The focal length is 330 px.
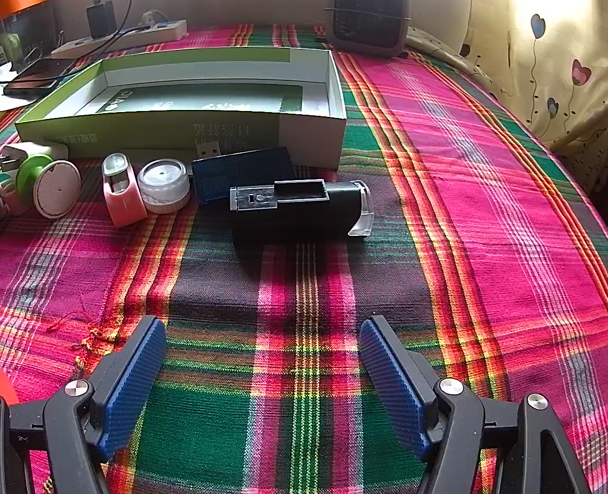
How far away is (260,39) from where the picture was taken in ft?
1.41

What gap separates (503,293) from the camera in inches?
5.73

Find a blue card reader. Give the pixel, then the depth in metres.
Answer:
(243,173), 0.161 metres

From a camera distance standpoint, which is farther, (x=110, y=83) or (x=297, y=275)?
(x=110, y=83)

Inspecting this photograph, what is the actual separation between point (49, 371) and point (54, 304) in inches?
1.34

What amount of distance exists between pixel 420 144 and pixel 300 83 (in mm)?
132

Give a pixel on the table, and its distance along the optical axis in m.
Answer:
(474, 178), 0.210 m

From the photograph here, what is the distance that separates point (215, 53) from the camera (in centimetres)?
26.5

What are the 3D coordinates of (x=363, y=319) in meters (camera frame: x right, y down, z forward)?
(0.025, 0.029, 0.129)

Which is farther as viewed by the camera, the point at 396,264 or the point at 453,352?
the point at 396,264

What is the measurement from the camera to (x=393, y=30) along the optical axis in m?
0.37

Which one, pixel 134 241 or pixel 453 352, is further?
pixel 134 241

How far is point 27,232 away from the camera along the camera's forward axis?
0.14 metres

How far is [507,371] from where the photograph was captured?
4.59 inches

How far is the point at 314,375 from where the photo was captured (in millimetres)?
113

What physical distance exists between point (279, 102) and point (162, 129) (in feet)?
0.37

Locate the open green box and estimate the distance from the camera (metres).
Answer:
(177, 130), 0.176 metres

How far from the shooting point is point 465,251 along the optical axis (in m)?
0.16

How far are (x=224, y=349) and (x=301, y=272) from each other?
0.158 feet

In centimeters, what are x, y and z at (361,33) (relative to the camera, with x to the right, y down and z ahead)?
(9.0, -29.1, 37.8)
